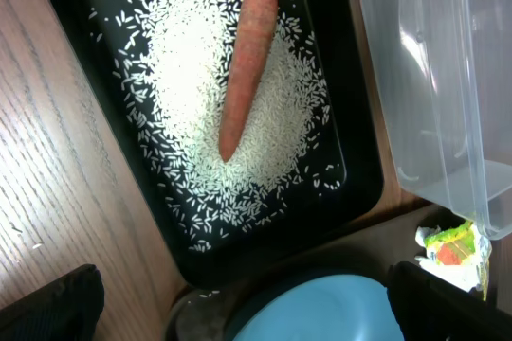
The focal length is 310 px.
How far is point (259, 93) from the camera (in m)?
0.254
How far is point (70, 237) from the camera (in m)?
0.240
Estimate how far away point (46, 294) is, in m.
0.072
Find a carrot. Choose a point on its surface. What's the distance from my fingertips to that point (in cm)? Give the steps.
Where the fingertips would meet: at (240, 280), depth ≈ 9.5 cm
Carrot: at (256, 26), depth ≈ 21.5 cm
Forward = object depth - fingertip depth = 21.5 - 9.5 = 12.0 cm
Right of the fingertips ≈ 1.0 cm
Down from the fingertips ≈ -13.5 cm
Straight-line distance = √(forward² + right² + down²) = √(12.0² + 1.0² + (-13.5)²) = 18.1 cm
